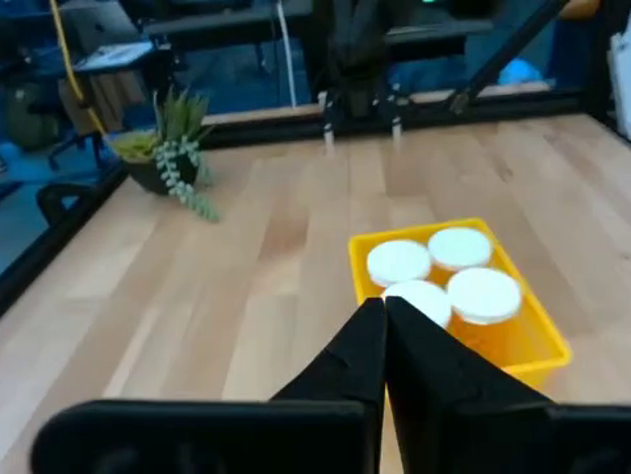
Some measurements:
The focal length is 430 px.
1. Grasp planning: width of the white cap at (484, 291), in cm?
~4.6 centimetres
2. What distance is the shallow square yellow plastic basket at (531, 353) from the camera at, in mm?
~263 millimetres
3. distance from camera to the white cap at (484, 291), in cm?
~28.0 centimetres
